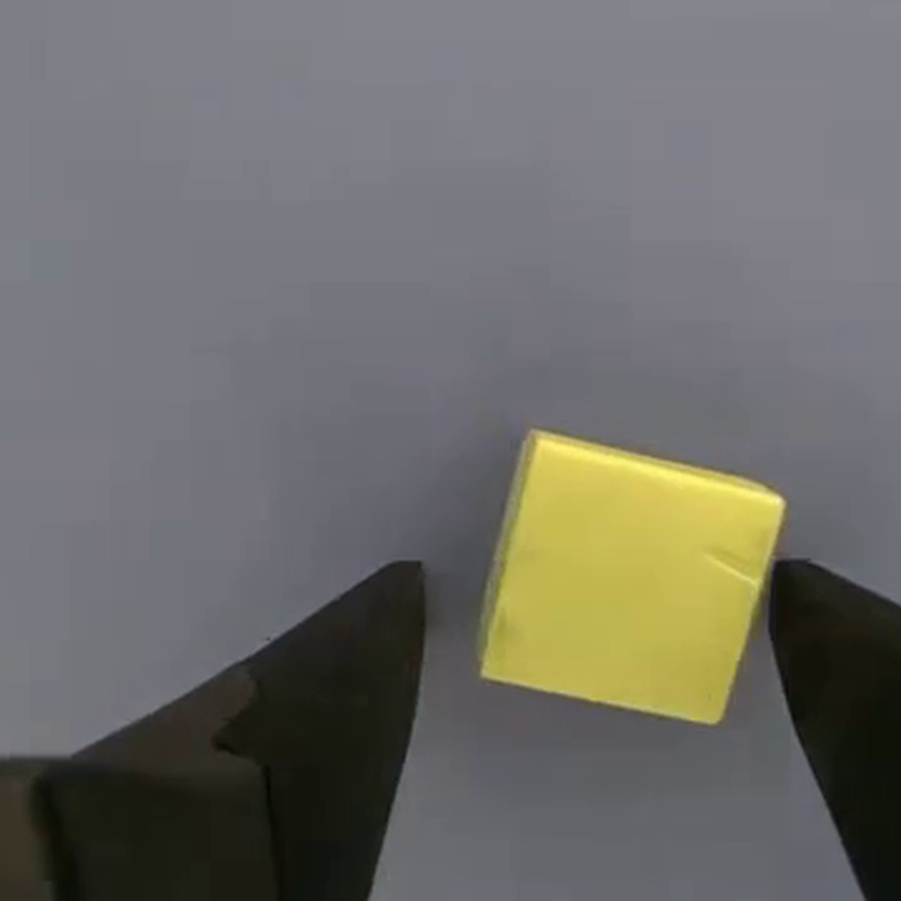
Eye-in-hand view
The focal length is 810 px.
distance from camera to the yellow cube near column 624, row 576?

The yellow cube near column 624, row 576 sits about 8.8 cm away.

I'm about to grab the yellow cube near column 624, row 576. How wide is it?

Best guess: 3.0 cm.

